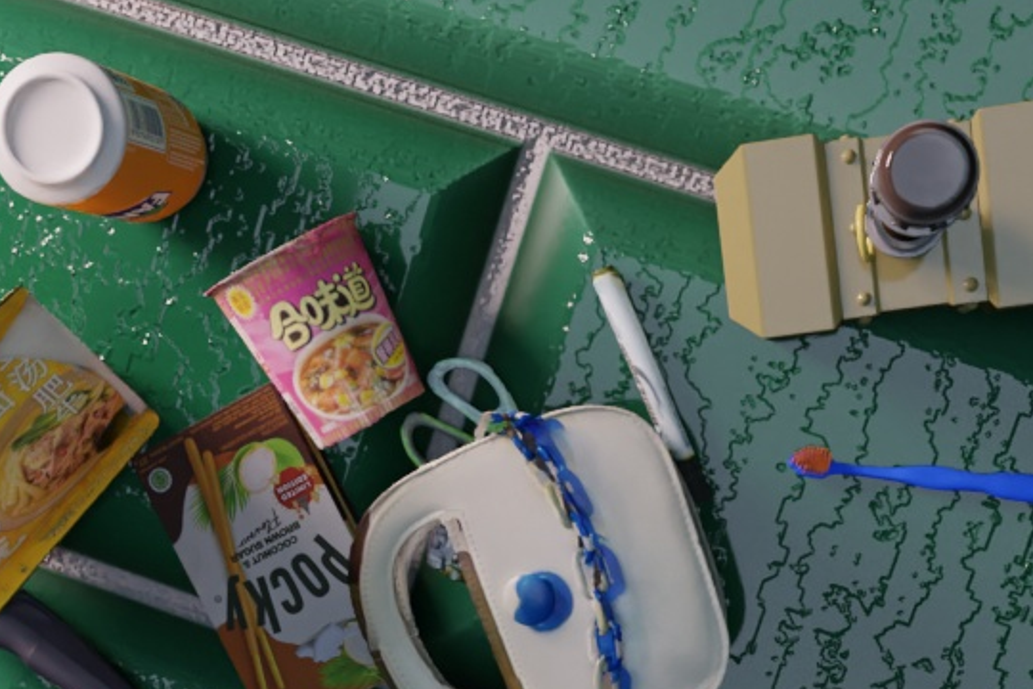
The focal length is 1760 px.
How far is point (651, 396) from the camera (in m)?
1.00
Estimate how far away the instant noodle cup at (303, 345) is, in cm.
100.1
